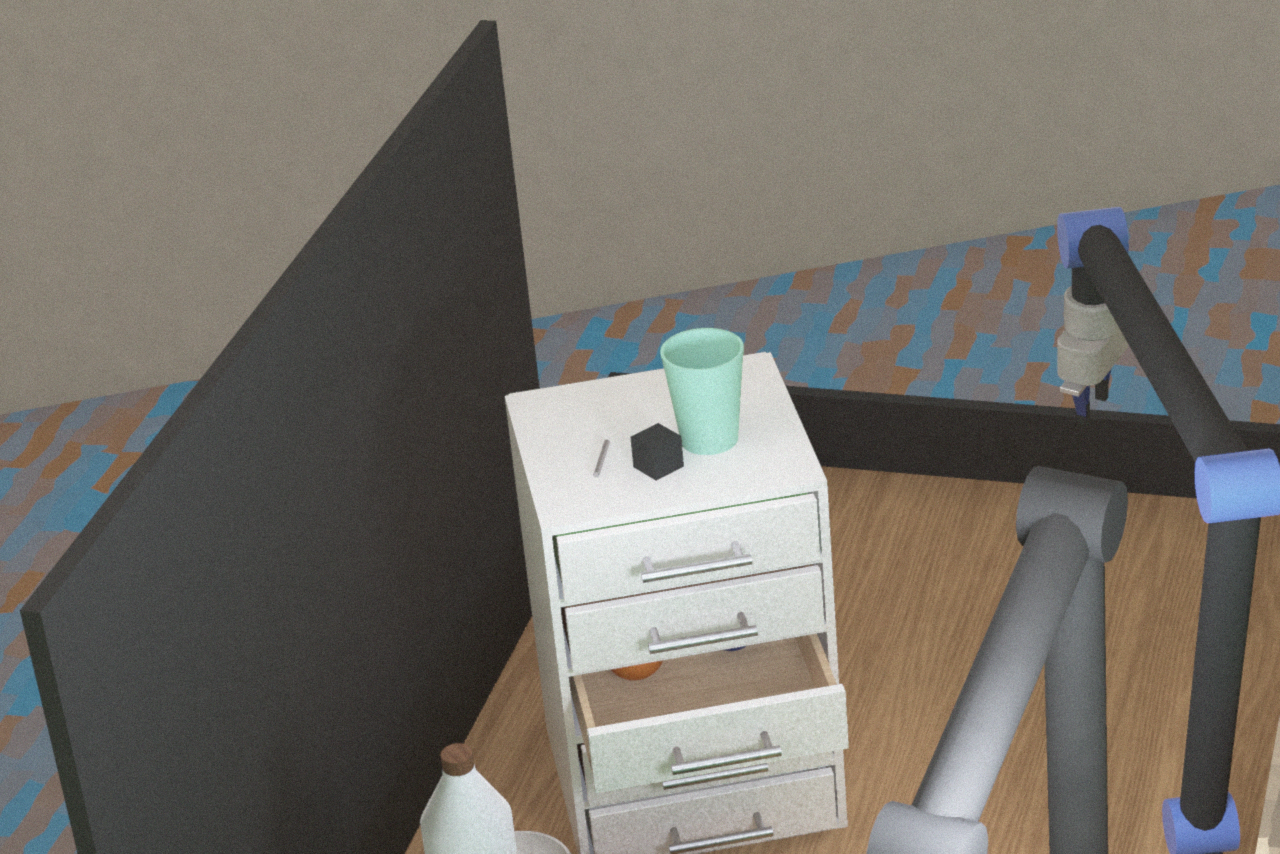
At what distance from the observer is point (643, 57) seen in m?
5.716

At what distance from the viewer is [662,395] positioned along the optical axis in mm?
3059

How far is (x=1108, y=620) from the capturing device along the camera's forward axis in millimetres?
3397

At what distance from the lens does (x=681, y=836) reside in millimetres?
3076

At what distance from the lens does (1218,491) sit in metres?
2.535

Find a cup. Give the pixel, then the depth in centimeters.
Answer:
(705,387), 290.1 centimeters

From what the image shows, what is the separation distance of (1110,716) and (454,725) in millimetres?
824

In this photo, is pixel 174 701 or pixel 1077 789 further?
pixel 174 701

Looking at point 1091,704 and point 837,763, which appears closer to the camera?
point 1091,704

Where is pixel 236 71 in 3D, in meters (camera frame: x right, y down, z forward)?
(-0.759, -0.668, 5.550)

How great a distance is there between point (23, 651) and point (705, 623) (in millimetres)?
2453

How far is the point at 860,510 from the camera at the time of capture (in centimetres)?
363.3

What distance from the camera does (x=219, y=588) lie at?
9.522ft

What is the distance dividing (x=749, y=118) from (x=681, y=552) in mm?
3033

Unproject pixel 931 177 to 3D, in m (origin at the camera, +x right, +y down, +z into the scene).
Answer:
(0.591, -0.506, 5.988)

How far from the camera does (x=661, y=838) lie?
120.96 inches

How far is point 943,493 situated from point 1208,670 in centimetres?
96.6

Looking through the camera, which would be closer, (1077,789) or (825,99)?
(1077,789)
